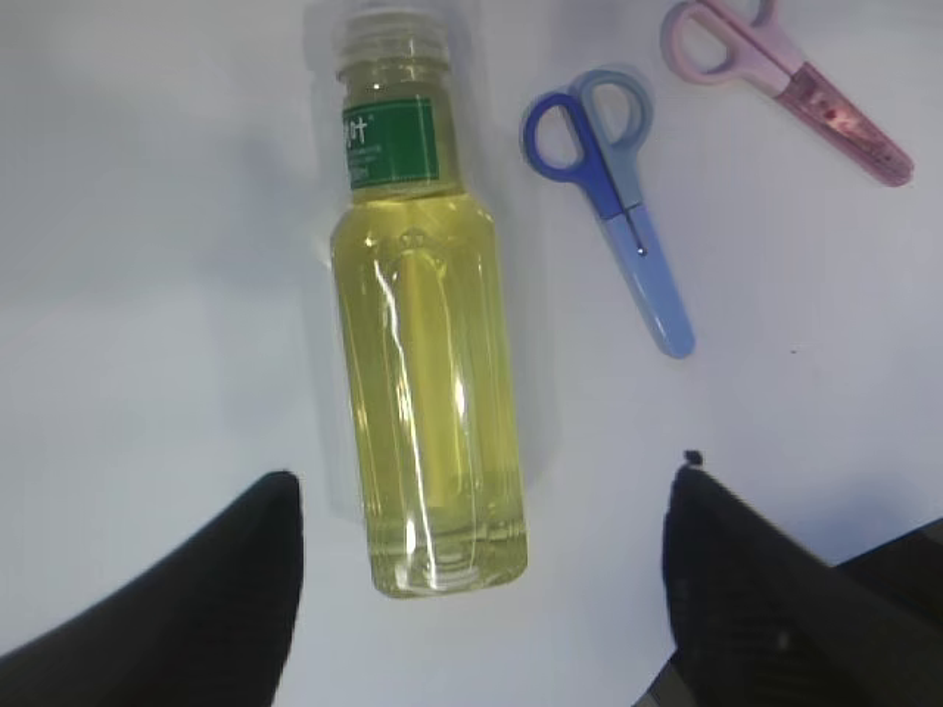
Which way does the bottle located at (414, 246) slide in the picture if it's pulled away from the blue scissors located at (604, 173), left or right?
left
An arrow drawn on the photo from the bottle located at (414, 246) to the blue scissors located at (604, 173) points which way horizontally, left or right?
right
